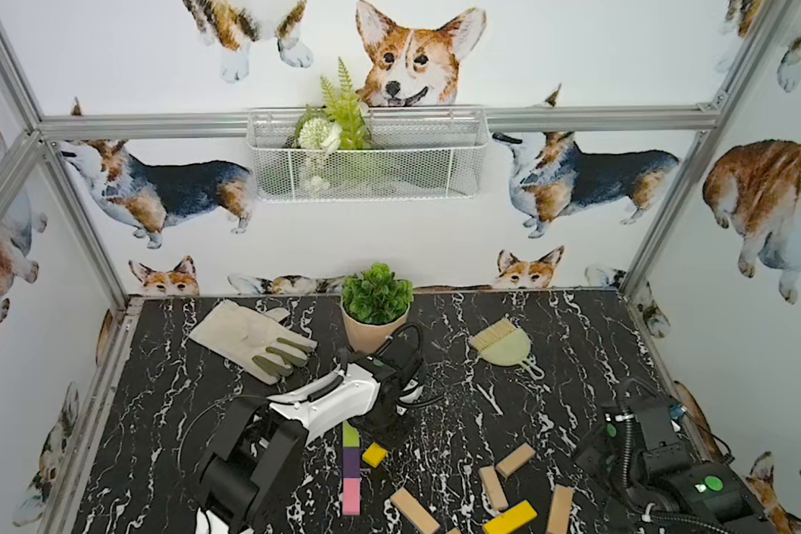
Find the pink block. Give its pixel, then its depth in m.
(351, 488), 0.933 m
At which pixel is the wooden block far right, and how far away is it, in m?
(560, 512), 0.903 m
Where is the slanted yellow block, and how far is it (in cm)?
(520, 514), 89.6 cm
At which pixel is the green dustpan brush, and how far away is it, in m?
(507, 344), 1.145 m
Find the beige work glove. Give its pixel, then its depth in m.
(254, 340), 1.155 m
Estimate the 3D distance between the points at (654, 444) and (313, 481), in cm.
55.9
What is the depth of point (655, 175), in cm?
105.8
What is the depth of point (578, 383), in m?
1.09
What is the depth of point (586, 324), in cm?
118.6
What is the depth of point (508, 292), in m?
1.26
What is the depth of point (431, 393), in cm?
107.2
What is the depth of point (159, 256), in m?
1.18
